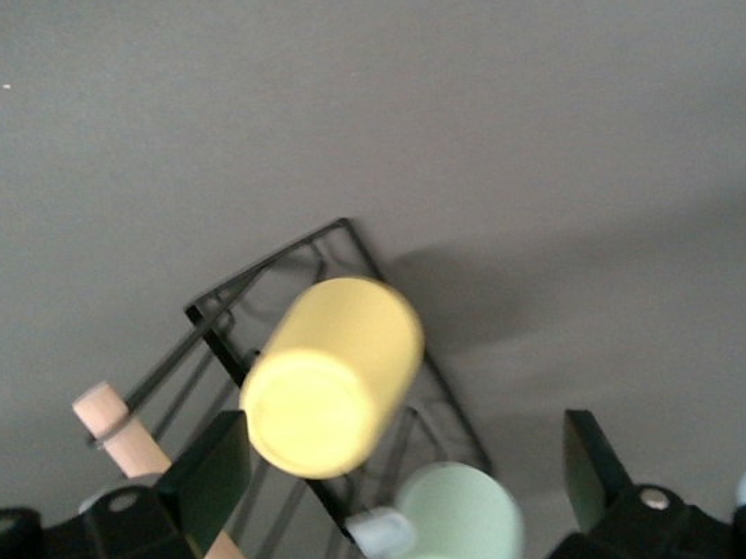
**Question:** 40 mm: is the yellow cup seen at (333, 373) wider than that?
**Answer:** yes

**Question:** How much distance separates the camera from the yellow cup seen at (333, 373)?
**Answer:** 21.8 cm

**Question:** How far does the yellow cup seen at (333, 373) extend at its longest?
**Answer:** 10.7 cm

